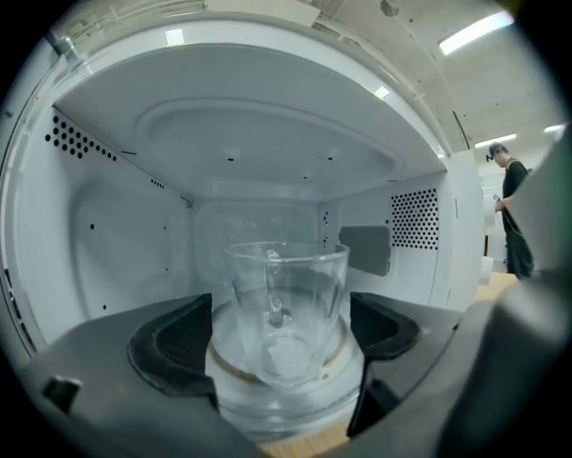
Question: Estimate the true distance between the surface at (323, 242) and the surface at (205, 205). No need to be exact. Tell me briefly.
Answer: Around 27 cm.

Question: Checking: how far is the surface at (182, 274) from the surface at (373, 272)? No need to be exact. Tell me briefly.
Answer: About 32 cm, straight-line.

Question: If you measured from the camera, would the surface at (209, 219) or the surface at (323, 242) be closer? Tell me briefly.
Answer: It looks like the surface at (209, 219) is nearer.

Question: Looking at this photo, what's the depth of the surface at (373, 272)? No need to be exact. Tell me briefly.
Answer: 18 cm from the camera.

Question: Please report the distance between the lens and the surface at (367, 210). No need to be exact. Tell me briefly.
Answer: Approximately 19 cm.

